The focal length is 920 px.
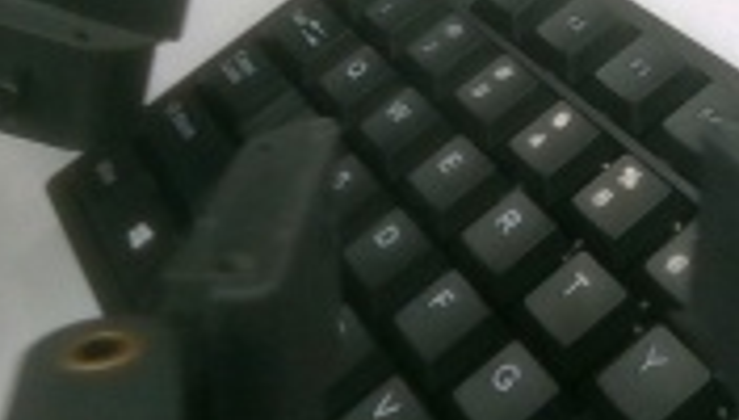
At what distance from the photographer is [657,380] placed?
14.1 cm

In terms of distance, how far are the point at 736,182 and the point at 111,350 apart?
2.34 inches

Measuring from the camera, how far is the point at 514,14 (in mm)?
194

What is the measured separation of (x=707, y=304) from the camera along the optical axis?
97 mm

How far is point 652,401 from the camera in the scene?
0.139 metres

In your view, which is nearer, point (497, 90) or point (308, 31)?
point (497, 90)

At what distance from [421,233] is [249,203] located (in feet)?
0.304

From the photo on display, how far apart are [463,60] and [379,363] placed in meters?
0.068

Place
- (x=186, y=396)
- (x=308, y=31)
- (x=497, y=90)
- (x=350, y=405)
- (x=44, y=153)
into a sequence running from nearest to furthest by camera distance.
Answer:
(x=186, y=396)
(x=350, y=405)
(x=497, y=90)
(x=308, y=31)
(x=44, y=153)

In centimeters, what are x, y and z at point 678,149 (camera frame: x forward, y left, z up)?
(16.2, -5.6, 1.1)

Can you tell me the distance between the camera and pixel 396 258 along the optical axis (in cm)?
17.2

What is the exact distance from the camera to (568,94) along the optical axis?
7.07 inches

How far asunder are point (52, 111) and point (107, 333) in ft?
0.326

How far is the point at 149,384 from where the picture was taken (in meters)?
0.065

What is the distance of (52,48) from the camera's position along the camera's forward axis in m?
0.147

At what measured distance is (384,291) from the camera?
6.70 inches

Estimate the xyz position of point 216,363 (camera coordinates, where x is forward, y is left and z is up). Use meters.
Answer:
(0.069, 0.011, -0.011)

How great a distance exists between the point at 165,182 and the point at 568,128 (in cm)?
9.3

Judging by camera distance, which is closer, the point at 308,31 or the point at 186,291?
the point at 186,291

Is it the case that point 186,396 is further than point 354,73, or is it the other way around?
point 354,73

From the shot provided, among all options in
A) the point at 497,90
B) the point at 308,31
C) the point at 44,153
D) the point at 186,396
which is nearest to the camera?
the point at 186,396

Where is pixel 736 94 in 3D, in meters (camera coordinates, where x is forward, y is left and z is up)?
(0.163, -0.068, 0.021)
